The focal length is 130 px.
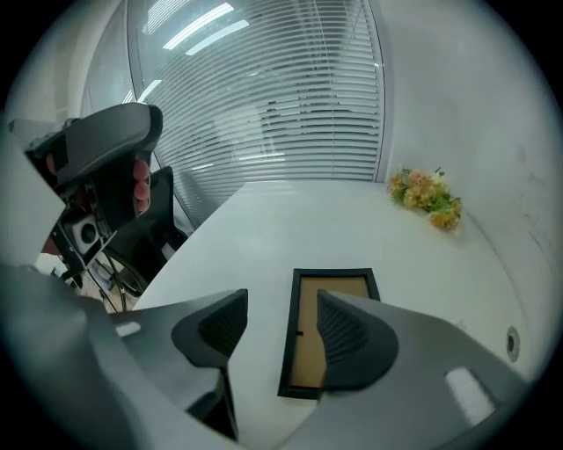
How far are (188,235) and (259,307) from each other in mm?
1136

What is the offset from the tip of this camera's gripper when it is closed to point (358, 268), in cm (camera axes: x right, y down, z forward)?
(12.5, 1.6, 7.5)

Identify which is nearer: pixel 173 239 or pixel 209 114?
pixel 209 114

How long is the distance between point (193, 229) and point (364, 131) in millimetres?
1191

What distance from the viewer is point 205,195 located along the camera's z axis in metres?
0.699

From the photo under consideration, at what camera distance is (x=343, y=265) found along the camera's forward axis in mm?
193

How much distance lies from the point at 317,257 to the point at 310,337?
12.2 cm

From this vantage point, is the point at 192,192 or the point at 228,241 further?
the point at 192,192

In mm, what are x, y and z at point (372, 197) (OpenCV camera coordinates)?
(259, -75, 332)

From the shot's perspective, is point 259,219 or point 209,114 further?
point 209,114

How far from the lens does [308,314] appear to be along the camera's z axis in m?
0.148

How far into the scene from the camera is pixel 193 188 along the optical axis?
2.250ft

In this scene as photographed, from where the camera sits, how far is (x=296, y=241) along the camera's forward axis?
0.828 feet

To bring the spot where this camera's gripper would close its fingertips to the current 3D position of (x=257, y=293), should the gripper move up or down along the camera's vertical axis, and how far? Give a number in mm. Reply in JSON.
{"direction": "down", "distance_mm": 50}

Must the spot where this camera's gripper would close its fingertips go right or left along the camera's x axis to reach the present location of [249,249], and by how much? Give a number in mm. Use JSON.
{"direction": "left", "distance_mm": 56}

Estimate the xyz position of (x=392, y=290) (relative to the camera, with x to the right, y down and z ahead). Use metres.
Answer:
(0.157, 0.095, 0.143)

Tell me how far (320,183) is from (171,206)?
2.741 ft

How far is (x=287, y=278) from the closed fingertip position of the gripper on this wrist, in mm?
94

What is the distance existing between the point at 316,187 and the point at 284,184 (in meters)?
0.122

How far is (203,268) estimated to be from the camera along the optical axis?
0.748 ft

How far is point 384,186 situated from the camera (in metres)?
0.372

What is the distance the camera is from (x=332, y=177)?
0.471 metres

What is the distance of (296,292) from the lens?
172 mm

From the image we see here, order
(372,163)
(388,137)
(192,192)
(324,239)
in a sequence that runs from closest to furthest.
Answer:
1. (324,239)
2. (388,137)
3. (372,163)
4. (192,192)

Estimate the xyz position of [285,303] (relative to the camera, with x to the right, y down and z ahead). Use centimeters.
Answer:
(0.5, 10.8, 16.3)

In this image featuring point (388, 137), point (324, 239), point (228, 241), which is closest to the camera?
point (324, 239)

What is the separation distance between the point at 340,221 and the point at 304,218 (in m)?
0.081
